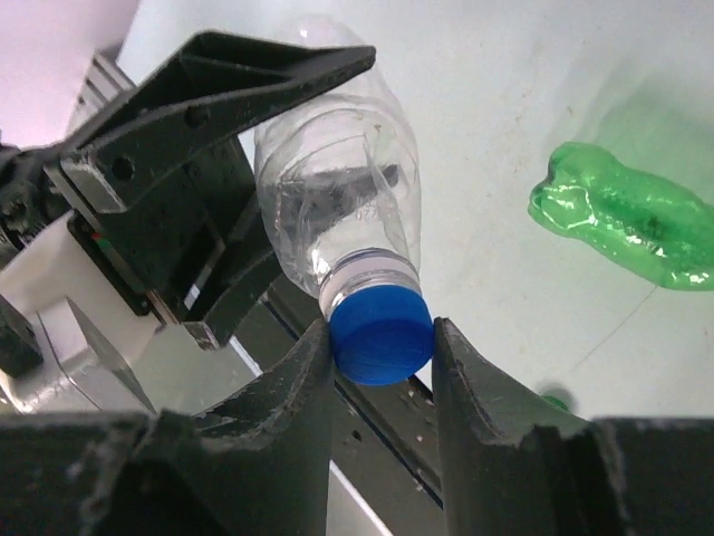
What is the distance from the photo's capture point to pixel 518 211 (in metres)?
0.362

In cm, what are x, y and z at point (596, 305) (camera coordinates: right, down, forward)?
(17.1, 2.7, 33.1)

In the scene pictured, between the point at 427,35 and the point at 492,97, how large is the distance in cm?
8.4

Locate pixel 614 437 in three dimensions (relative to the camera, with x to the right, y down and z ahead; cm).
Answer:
(2.0, 1.3, 3.5)

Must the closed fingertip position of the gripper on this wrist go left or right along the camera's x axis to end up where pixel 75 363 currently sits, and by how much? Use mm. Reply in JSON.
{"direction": "left", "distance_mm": 88}

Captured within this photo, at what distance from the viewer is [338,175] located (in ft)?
0.571

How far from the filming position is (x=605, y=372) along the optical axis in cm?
32.9

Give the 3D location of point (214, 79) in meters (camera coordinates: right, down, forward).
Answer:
(-0.059, -0.078, 0.202)

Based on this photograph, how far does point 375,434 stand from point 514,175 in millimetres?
254

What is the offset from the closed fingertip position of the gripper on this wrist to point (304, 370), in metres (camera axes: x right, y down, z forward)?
(-0.020, 0.003, -0.047)

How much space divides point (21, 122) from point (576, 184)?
0.740 m

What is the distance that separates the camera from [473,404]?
0.264 ft

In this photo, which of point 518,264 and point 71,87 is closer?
point 518,264

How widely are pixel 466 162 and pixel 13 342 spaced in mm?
327

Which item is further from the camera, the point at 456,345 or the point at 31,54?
the point at 31,54

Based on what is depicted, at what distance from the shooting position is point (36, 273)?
0.510ft

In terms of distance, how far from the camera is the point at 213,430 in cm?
6.8

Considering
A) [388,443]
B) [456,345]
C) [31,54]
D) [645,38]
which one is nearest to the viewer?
[456,345]

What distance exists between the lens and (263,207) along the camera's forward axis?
195mm

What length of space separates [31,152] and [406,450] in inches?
13.51

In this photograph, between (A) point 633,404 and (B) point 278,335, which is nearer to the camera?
(A) point 633,404

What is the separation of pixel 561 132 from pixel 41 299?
1.086 feet

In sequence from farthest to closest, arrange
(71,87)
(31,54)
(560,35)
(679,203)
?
(71,87) → (31,54) → (560,35) → (679,203)

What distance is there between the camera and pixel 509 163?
1.199ft

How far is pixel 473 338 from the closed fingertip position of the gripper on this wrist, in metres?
0.253

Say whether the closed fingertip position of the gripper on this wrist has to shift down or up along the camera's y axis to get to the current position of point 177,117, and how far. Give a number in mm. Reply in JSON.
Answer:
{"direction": "up", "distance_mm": 69}

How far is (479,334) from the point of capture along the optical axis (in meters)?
0.381
